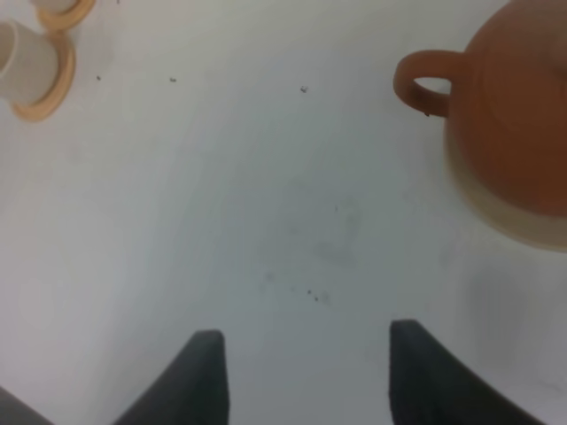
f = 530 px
- Can you estimate how far the surface at (309, 50) is from the surface at (423, 170)?
- 10.0 centimetres.
- Of the surface at (309, 50) and the surface at (99, 226), which one is farther from the camera?
- The surface at (99, 226).
- Along the viewing direction, how far away is the surface at (423, 170)?
- 25.7 centimetres.
- How far does the camera sit from the surface at (95, 141)?
- 37.2 centimetres.
- Does the surface at (33, 307) lie beyond 75 centimetres of the camera? (yes/no)
- No.
- Which sits closer to the camera, the surface at (35, 278) or the surface at (338, 347), in this frame?
- The surface at (338, 347).
- For the log: distance between the surface at (35, 278) and the surface at (99, 226)?
- 6.5 centimetres.
- How far is the surface at (33, 307) to the surface at (338, 347)?
- 22.5 centimetres.
